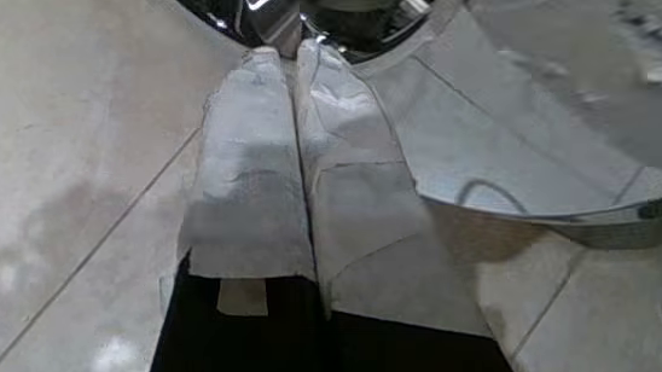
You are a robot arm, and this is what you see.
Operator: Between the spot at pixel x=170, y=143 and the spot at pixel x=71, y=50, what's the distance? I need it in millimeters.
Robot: 152
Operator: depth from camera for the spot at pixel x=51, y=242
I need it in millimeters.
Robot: 720
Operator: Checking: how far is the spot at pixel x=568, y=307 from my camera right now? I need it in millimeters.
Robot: 715
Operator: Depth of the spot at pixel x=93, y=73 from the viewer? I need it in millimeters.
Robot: 770
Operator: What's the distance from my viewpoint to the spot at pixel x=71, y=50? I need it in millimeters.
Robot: 777
